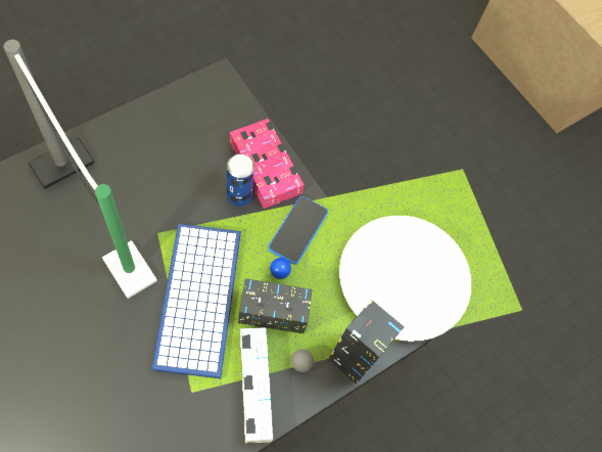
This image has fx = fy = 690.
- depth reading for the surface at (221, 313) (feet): 4.4
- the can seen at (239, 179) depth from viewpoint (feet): 4.4
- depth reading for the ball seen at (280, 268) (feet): 4.4
